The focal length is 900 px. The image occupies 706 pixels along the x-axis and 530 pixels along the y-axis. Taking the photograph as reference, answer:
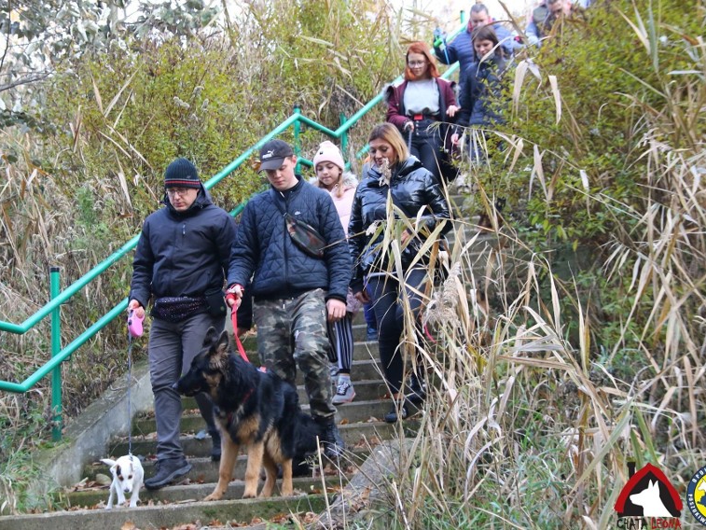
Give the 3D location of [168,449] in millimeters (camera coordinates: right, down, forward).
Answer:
(-1229, 1226, 6027)

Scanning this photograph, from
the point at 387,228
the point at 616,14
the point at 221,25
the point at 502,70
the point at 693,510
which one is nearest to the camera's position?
the point at 693,510

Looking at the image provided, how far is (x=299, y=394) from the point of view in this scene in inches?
284

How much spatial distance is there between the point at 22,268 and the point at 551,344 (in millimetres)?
5544

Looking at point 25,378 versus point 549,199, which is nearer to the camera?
point 549,199

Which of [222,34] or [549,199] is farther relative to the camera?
[222,34]

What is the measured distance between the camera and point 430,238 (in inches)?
171

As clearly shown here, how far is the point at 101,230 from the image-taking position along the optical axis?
8015mm

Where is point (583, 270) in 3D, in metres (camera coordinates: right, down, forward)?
(1.66, 0.04, 6.51)

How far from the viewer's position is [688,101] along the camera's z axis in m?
4.86

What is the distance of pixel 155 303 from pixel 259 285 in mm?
773

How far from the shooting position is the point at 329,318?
5908 mm

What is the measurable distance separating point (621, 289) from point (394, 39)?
113 inches

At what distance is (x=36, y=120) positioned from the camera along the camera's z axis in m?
6.85

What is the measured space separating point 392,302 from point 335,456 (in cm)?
112

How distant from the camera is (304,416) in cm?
592

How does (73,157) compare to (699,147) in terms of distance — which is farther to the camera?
(73,157)

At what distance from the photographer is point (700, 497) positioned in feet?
11.7

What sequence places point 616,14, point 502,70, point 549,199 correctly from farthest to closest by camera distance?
point 502,70
point 616,14
point 549,199

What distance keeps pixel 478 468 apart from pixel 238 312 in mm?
2519

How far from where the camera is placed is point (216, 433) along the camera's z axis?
6367mm

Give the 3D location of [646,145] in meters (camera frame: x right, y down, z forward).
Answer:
(1.84, -0.75, 5.63)

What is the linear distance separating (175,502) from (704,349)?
3.48m
